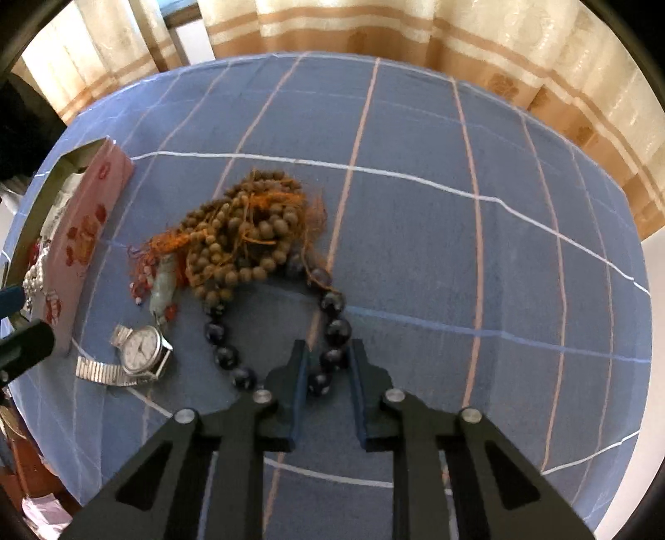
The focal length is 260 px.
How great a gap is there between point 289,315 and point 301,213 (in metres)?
0.056

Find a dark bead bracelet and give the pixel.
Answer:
(336,332)

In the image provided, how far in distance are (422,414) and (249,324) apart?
0.097 meters

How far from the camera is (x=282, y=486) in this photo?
103 millimetres

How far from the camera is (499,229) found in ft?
0.462

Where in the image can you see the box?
[82, 232]

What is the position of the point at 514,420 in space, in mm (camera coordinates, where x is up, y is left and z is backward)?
(-83, -114, -105)

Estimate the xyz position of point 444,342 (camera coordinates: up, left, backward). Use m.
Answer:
(-0.031, -0.063, -0.123)

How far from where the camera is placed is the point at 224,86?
202mm

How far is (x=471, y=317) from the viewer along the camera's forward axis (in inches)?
4.94

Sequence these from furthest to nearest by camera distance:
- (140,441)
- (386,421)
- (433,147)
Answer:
(433,147), (140,441), (386,421)

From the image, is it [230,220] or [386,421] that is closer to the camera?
[386,421]

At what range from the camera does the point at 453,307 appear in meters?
0.128

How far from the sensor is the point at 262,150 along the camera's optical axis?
0.551ft

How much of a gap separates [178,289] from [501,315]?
19.7 cm

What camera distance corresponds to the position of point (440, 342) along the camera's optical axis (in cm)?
12.3

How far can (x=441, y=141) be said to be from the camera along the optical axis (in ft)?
0.541

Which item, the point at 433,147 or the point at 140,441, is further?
the point at 433,147

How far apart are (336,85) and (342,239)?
0.563ft

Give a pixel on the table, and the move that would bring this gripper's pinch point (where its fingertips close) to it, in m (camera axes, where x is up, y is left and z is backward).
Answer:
(477, 271), offset (0.044, -0.090, -0.004)
